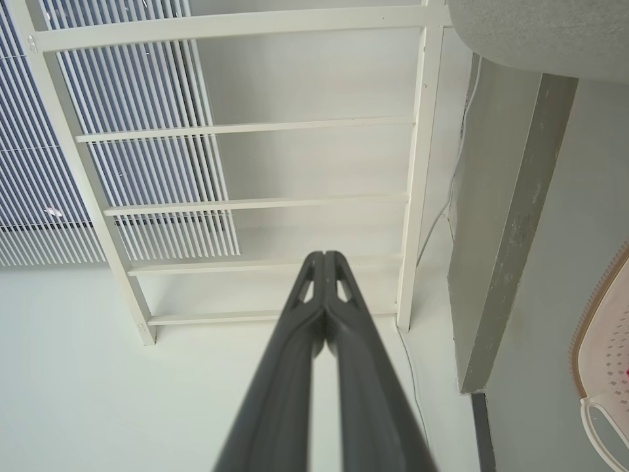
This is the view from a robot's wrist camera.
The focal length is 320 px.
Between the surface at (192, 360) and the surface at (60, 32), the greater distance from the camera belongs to the surface at (192, 360).
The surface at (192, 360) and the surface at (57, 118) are 30.7 inches apart.
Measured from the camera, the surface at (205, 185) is 35.0 inches away.
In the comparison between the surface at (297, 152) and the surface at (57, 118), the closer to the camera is the surface at (57, 118).
